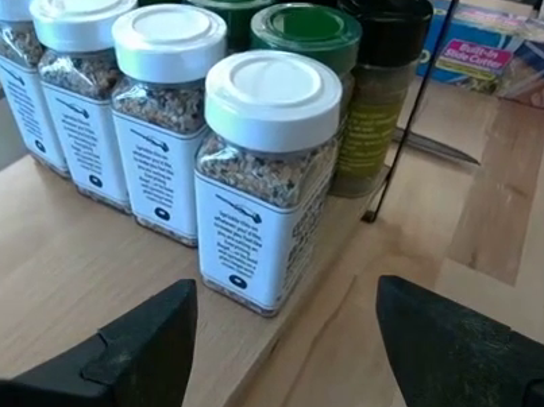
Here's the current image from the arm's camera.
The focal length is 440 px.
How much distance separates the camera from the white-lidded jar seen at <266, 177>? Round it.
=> 15 cm
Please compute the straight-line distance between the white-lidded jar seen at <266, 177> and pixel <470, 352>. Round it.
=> 9 cm
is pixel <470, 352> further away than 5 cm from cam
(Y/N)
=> Y
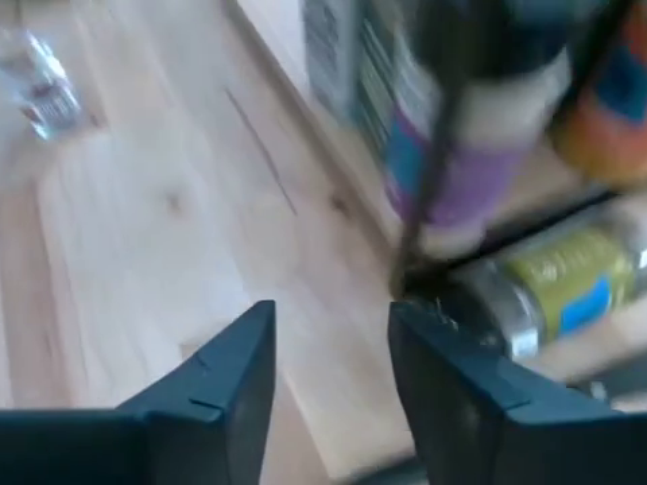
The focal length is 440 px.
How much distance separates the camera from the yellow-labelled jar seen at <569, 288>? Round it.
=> 19 cm
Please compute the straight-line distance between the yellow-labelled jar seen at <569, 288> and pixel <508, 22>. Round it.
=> 13 cm
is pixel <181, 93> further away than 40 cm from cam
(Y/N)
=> N
